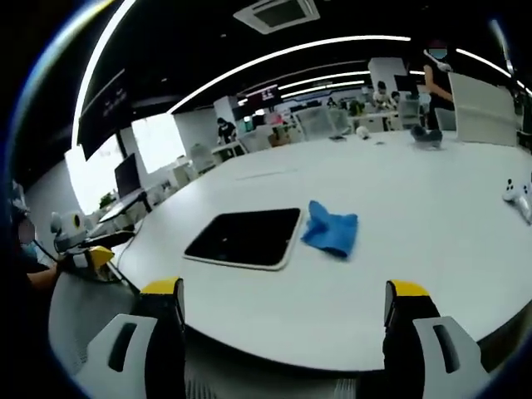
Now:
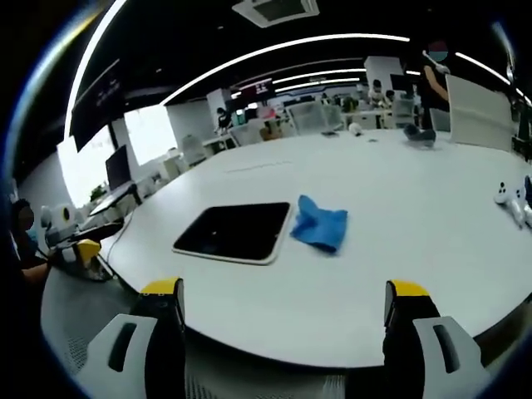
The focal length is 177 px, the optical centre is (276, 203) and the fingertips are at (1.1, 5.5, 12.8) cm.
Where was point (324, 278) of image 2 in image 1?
[335, 283]
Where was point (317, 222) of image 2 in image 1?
[328, 227]
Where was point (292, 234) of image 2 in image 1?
[302, 240]
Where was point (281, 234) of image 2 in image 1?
[292, 240]
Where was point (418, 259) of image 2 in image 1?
[425, 261]
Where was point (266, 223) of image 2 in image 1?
[277, 229]
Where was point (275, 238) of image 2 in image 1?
[286, 243]
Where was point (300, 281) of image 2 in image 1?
[311, 286]
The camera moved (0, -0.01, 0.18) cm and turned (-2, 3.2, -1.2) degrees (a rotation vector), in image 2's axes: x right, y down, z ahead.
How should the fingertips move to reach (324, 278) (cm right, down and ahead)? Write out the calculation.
In image 1: (335, 283)
Lens distortion: too large to triangulate
Depth by eye: about 19.5 cm
Right of the camera: about 5.9 cm
Down from the camera: about 9.1 cm
Offset = (right, down, depth) - fingertips = (5.9, 9.1, 19.5) - (1.1, 5.5, 12.8) = (4.8, 3.6, 6.7) cm
Would the fingertips close on that exact spot? no
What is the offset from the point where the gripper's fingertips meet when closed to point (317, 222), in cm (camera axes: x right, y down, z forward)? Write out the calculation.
In image 1: (328, 227)
Lens distortion: small
With the camera's turn undone = (328, 227) rotated by (2, -3.2, 1.2) degrees = (317, 221)
Shift in y = 221 - 222 = -1 px, too small to triangulate
Depth by eye: about 26.6 cm
Right of the camera = (x - centre x) * depth / focal length = (317 - 276) * 26.6 / 177 = 6.2 cm
Down from the camera = (y - centre y) * depth / focal length = (222 - 203) * 26.6 / 177 = 2.9 cm
Offset = (right, down, depth) - fingertips = (6.2, 2.9, 26.6) - (1.1, 5.5, 12.8) = (5.1, -2.6, 13.8) cm
Would the fingertips close on that exact spot? no
